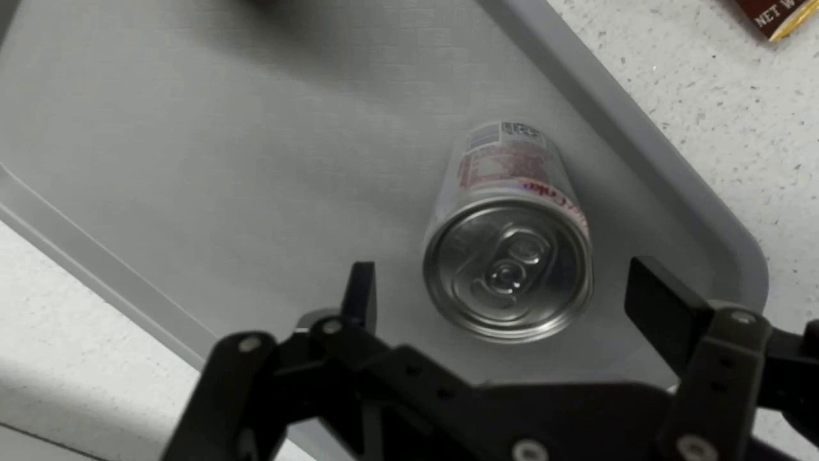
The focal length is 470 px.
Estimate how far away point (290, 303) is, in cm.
28.5
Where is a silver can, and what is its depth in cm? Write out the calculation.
Pixel: (507, 244)
Opposite edges: (426, 235), (587, 226)
Apparent span = √((587 - 426)² + (235 - 226)²) = 161 px
Physical span ≈ 4.7 cm
Distance from the camera = focal length · physical span / apparent span = 470 · 4.7 / 161 = 13.7 cm
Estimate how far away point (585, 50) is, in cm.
20.3
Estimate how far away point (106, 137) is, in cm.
25.8
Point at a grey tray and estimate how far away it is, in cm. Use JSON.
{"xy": [226, 133], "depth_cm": 24.5}
